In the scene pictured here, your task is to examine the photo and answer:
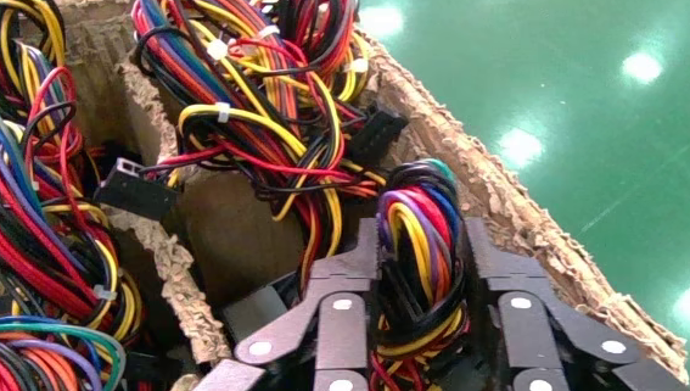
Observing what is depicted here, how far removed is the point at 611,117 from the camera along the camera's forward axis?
1444 mm

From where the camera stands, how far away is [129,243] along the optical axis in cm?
19.8

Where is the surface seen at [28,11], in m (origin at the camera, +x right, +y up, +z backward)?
(-0.110, 0.064, -0.198)

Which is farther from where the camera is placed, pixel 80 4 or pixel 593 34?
pixel 593 34

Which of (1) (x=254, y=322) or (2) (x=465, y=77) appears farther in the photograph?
(2) (x=465, y=77)

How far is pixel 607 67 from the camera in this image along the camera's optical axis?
1.563 metres

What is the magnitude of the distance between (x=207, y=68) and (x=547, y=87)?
1501 mm

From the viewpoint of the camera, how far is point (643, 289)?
1.133m

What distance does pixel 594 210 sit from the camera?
1.261 metres

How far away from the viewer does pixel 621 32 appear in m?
1.662

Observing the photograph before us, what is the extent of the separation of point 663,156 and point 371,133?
1443 mm

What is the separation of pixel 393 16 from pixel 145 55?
1.576 m

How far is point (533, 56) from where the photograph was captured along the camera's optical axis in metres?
1.583

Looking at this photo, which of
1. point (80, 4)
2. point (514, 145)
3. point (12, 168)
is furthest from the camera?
point (514, 145)

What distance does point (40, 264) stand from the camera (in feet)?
0.529

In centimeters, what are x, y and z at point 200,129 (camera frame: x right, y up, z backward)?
(-4.6, 2.1, -17.5)

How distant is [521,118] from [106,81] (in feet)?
4.382
